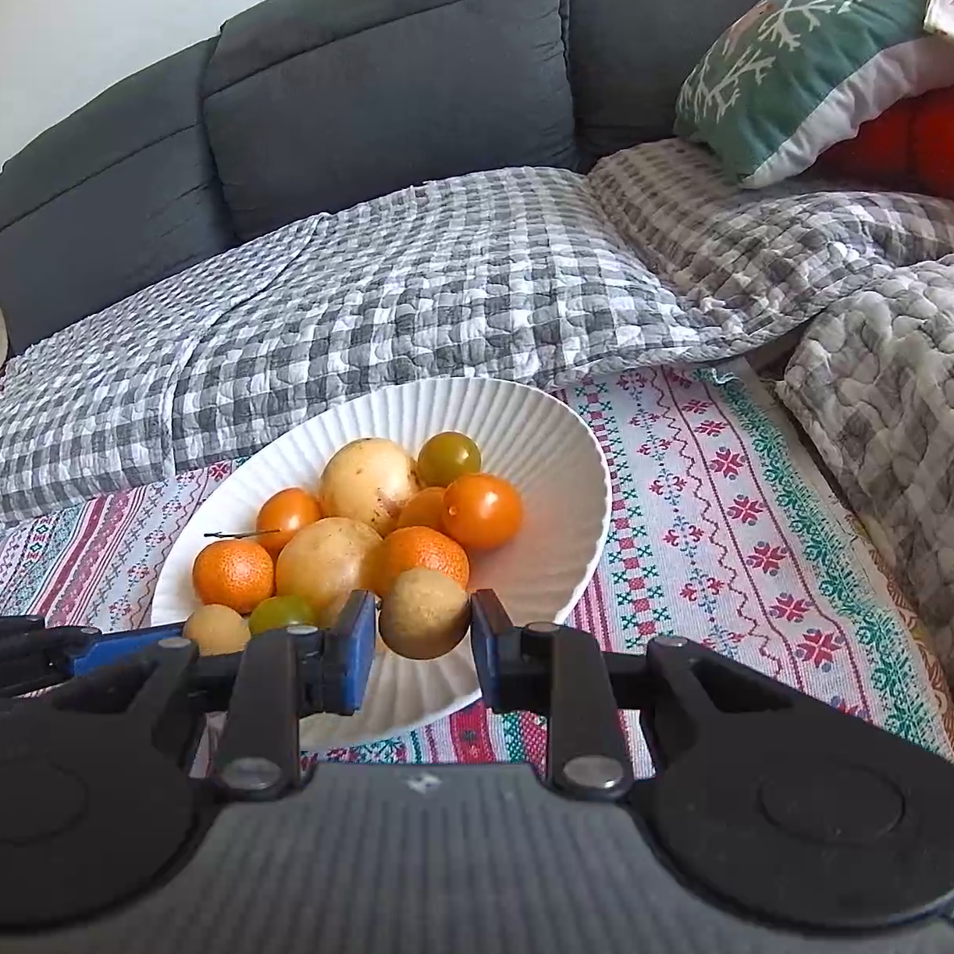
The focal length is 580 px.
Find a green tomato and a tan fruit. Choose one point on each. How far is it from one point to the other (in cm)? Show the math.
Green tomato: pixel (449, 455), depth: about 26.1 cm
Tan fruit: pixel (423, 621), depth: about 13.3 cm
Difference in the image plane: about 4.3 cm
Depth difference = 26.1 - 13.3 = 12.8 cm
Distance = sqrt(difference in the image plane^2 + depth difference^2) = sqrt(4.3^2 + 12.8^2) = 13.5 cm
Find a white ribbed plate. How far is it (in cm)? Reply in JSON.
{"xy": [532, 441], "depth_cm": 26.3}
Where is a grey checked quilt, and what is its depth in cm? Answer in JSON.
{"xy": [544, 279], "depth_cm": 35.5}
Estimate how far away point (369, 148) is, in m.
0.72
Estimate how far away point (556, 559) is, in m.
0.20
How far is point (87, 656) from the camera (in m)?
0.17
